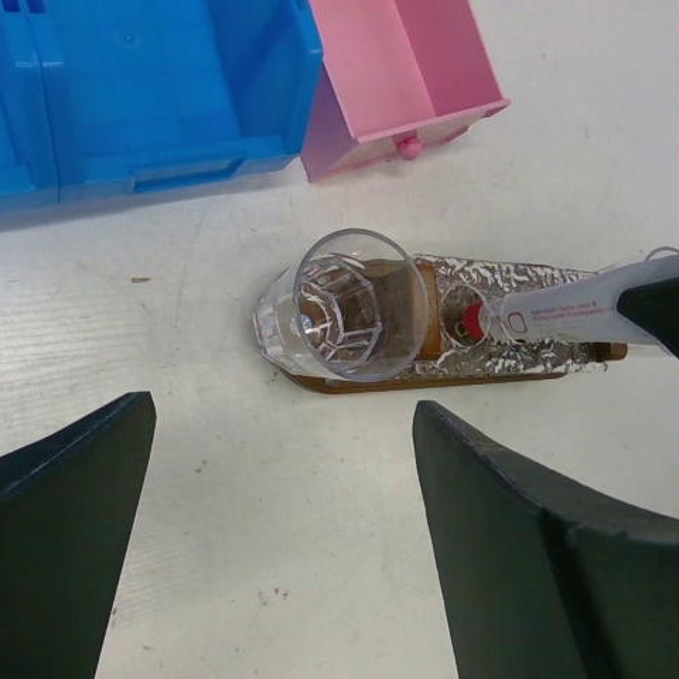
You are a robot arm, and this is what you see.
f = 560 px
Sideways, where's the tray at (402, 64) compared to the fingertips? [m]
Right by 0.086 metres

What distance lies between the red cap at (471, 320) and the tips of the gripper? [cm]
Around 24.1 centimetres

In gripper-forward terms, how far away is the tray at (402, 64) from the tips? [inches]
Around 15.9 inches

